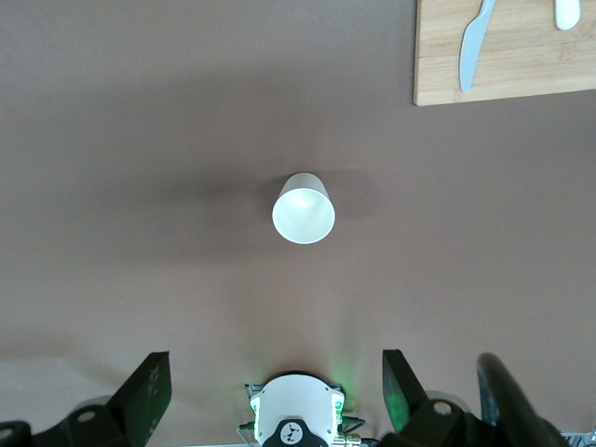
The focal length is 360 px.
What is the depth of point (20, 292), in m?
0.610
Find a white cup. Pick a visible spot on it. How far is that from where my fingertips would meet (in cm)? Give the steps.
Where the fingertips would meet: at (276, 356), depth ≈ 16.4 cm
White cup: at (303, 209), depth ≈ 48.6 cm
Ahead = object depth − fingertip depth = 48.6 − 16.4 = 32.2 cm
Right of the fingertips ≈ 1.5 cm
Down from the fingertips ≈ -8.1 cm
Straight-line distance = √(ahead² + right² + down²) = √(32.2² + 1.5² + (-8.1)²) = 33.2 cm
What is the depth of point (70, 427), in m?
0.099
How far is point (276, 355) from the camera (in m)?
0.673
